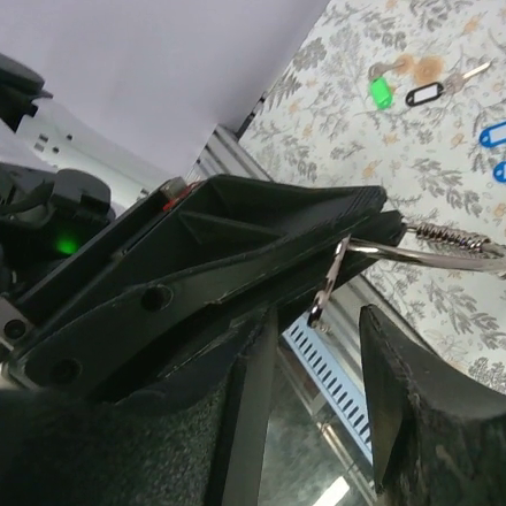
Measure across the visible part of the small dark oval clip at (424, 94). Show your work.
True size ≈ 4.8 cm
Opposite edges: (405, 101), (443, 88)
Apparent size = sqrt((443 - 405)^2 + (101 - 88)^2) = 40 px
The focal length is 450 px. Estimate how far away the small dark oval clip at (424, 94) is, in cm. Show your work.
Distance from the camera = focal length * true size / apparent size = 450 * 4.8 / 40 = 54.0 cm
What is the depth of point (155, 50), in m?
0.66
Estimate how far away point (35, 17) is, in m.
0.56
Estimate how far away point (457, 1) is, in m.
0.53
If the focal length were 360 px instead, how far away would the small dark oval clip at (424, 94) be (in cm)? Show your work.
Distance from the camera = focal length * true size / apparent size = 360 * 4.8 / 40 = 43.2 cm
